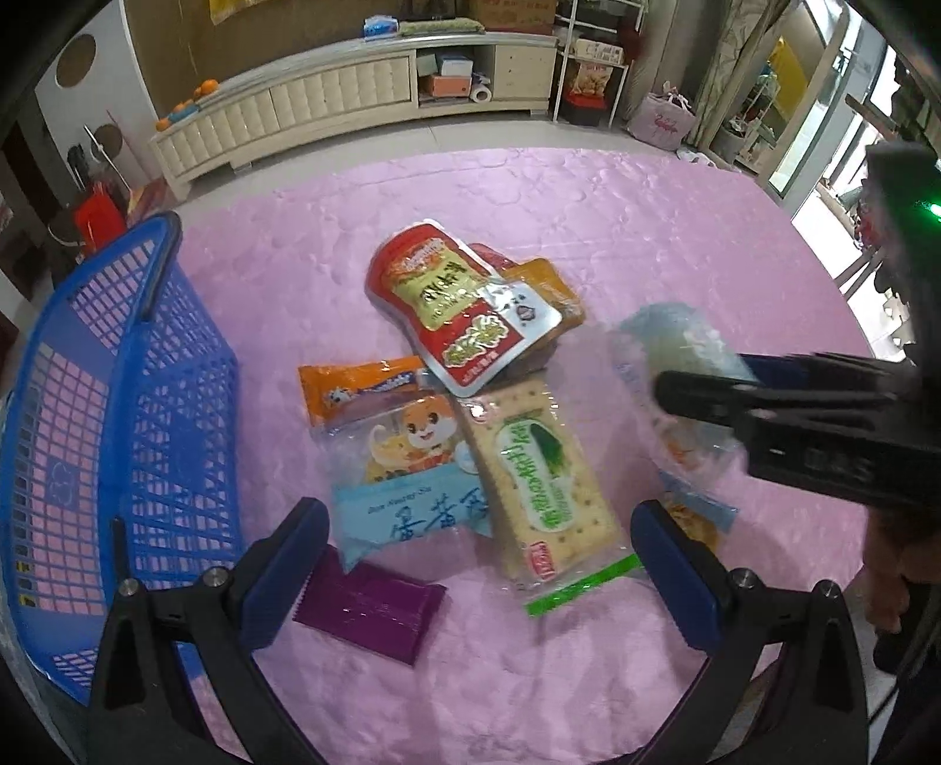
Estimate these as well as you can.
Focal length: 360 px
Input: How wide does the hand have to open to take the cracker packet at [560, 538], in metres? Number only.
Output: 0.061
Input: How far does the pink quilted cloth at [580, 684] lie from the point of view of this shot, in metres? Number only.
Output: 0.166
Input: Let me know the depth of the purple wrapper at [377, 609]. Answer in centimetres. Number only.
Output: 18.0
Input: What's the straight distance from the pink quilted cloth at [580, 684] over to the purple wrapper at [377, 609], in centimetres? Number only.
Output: 13.7
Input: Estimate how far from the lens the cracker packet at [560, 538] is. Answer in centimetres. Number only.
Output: 17.6
